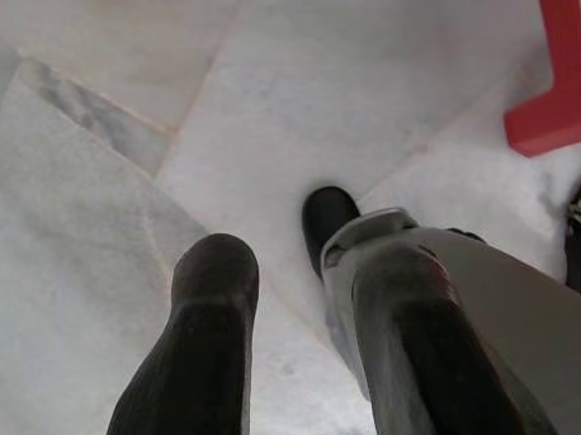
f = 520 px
The distance from the camera to point column 165, row 146 is 24 inches.
Seen from the camera, point column 185, row 156 lies at a depth of 24 inches.
The picture puts point column 240, row 3 at a depth of 23 inches.
Point column 72, row 77 and point column 180, row 46 are 5 inches apart.
Along the camera's viewing axis, point column 180, row 46 is 23 inches out.
The camera's distance to point column 72, row 77 comes out to 23 inches.
